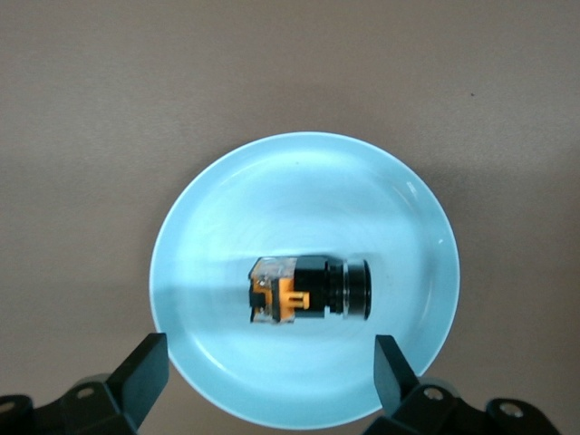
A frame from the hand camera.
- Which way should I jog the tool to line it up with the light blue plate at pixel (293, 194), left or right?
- right
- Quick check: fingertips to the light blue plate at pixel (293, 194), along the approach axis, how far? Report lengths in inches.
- about 2.2 inches
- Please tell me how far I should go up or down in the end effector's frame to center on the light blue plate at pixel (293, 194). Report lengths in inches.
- 2.9 inches up
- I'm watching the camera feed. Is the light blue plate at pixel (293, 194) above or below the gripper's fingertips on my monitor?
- above
